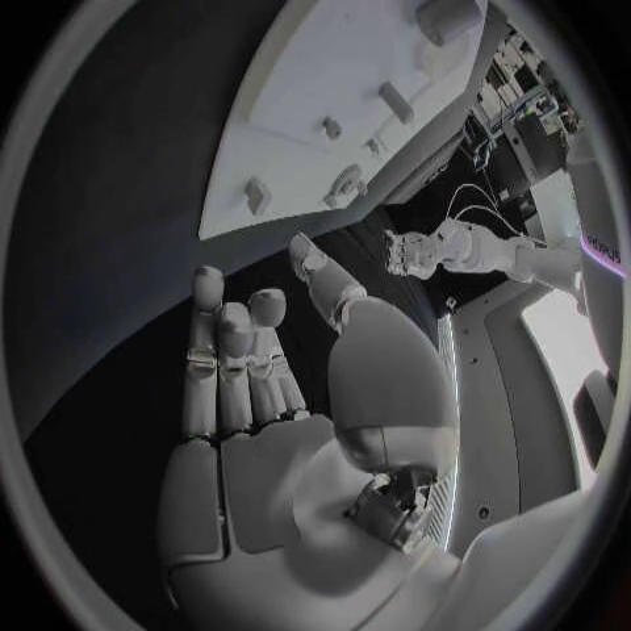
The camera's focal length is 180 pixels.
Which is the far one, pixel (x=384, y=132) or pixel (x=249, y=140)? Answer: pixel (x=384, y=132)
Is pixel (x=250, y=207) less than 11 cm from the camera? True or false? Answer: False
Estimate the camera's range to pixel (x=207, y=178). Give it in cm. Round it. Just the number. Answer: 11
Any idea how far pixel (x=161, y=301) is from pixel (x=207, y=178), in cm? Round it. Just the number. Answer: 14
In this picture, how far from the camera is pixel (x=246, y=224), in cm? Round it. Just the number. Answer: 20
